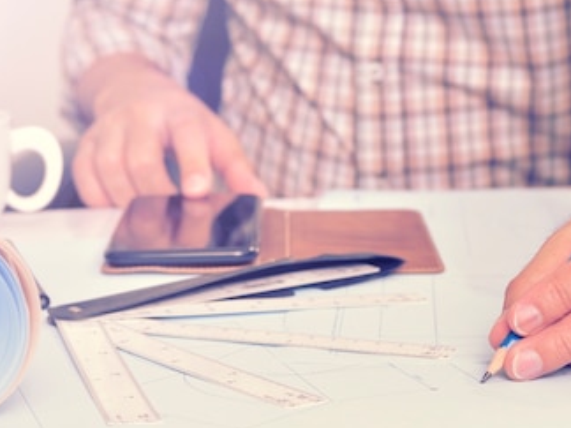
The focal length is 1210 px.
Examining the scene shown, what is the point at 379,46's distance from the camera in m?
1.27

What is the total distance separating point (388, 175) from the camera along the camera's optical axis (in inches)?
52.3

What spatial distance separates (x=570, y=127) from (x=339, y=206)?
42 centimetres

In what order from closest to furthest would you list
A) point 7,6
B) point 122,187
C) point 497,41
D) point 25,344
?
1. point 25,344
2. point 122,187
3. point 497,41
4. point 7,6

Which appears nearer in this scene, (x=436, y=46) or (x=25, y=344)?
(x=25, y=344)

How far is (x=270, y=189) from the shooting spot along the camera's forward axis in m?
1.40

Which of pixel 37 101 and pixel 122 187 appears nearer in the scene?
pixel 122 187

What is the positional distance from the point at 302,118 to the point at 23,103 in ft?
2.93

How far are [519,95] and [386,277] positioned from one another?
0.55m

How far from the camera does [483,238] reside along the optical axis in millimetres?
866

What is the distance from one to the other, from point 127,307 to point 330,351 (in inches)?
5.2

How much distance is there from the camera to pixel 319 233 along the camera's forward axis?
862 mm

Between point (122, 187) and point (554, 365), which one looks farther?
point (122, 187)

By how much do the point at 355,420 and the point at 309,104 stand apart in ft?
2.75

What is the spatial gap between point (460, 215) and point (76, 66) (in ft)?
1.89

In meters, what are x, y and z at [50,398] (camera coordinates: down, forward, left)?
(0.08, 0.56, 0.11)

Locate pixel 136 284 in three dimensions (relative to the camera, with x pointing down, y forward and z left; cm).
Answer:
(4, 77, 9)

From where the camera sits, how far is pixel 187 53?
4.75ft

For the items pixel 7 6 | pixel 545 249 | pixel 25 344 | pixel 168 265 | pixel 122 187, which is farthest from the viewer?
pixel 7 6

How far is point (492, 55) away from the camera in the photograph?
1.26 meters

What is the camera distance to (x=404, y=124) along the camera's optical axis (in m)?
1.30

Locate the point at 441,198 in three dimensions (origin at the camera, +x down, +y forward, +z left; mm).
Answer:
(-13, 1005, -130)

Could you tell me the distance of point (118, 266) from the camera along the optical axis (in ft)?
2.61
